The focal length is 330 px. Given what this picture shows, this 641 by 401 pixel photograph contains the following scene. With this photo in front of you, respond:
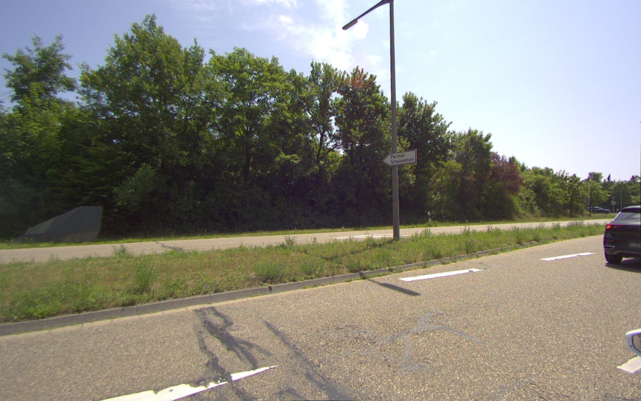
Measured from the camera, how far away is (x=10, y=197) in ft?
53.8

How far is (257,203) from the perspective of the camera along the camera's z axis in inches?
949

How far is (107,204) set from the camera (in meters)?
18.8

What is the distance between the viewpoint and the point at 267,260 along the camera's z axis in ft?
23.7

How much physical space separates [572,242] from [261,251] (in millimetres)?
11682

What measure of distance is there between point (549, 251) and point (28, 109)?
24395 mm

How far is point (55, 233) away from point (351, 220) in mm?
19133

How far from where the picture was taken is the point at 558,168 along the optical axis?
62.5m

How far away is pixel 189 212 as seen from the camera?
21079 millimetres

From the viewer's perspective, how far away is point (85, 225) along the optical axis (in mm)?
14449

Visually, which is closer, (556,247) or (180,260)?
(180,260)

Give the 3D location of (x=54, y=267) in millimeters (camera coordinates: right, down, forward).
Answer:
(-5241, 1215, 6414)

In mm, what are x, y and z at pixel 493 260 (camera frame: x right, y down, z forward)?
(4464, 1431, 8589)

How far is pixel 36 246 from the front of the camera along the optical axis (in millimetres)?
12636

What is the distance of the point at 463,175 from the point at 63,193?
3750 centimetres

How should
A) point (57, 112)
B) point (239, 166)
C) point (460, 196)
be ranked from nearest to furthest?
point (57, 112)
point (239, 166)
point (460, 196)

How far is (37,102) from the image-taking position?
1937cm

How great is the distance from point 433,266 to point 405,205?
27.4m

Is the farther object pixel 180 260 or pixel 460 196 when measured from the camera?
pixel 460 196

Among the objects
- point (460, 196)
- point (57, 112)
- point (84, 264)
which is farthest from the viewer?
point (460, 196)

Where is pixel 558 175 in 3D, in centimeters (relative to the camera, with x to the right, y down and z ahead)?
(3787, -415, 5277)

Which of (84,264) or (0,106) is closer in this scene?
(84,264)

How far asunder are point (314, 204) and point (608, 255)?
21241 mm
